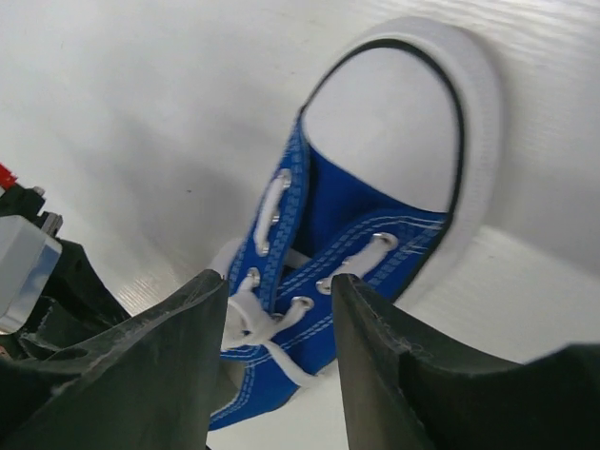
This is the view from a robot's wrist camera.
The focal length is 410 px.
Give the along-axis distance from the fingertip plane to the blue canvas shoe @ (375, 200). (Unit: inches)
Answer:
around 1.2 inches
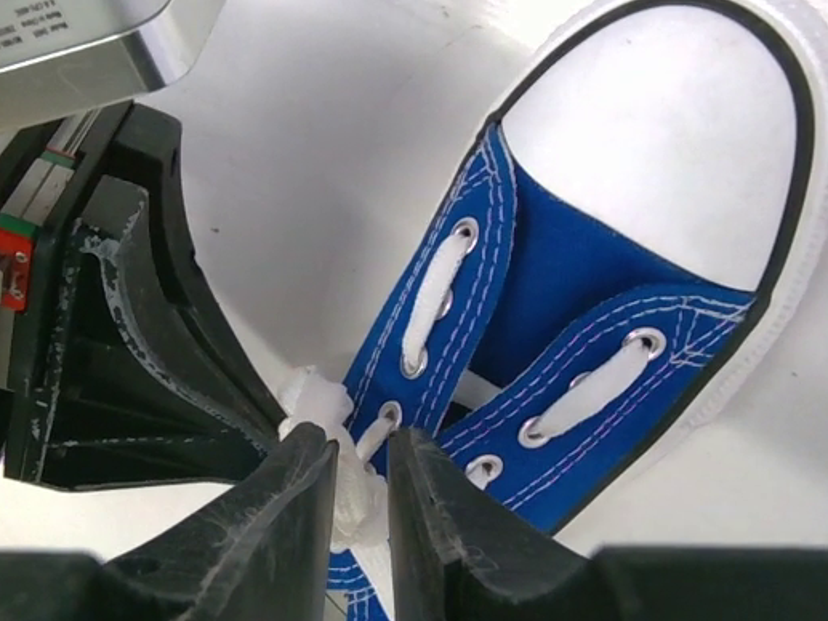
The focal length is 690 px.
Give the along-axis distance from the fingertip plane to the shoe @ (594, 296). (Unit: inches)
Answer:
around 1.2 inches
